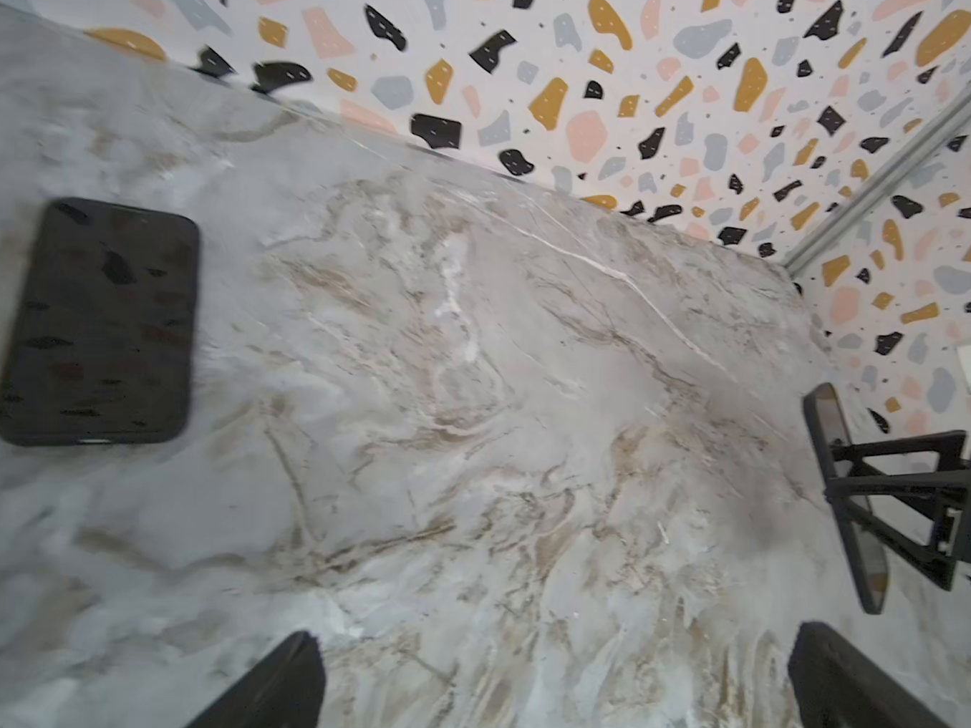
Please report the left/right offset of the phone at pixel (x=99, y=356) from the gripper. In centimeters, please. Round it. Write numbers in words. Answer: Twenty-four centimetres left
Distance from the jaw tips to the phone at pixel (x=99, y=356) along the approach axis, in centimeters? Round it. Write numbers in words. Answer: Eighteen centimetres
